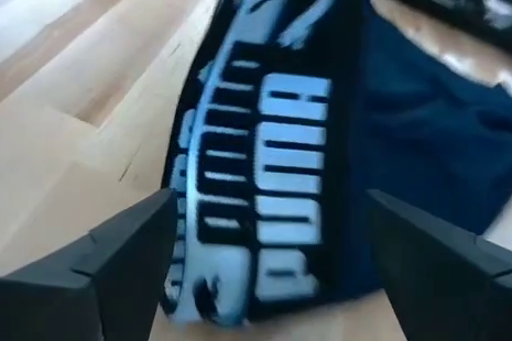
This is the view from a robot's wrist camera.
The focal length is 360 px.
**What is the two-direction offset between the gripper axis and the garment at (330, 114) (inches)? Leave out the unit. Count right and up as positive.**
[0.8, 1.0]

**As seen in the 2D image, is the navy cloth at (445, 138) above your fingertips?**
yes

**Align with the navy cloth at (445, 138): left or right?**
right

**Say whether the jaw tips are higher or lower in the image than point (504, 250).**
higher

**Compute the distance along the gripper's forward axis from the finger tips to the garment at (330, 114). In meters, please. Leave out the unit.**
0.018

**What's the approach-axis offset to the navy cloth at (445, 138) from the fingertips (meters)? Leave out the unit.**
0.131

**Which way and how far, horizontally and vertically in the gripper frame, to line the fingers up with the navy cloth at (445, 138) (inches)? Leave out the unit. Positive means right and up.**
[5.0, -0.8]

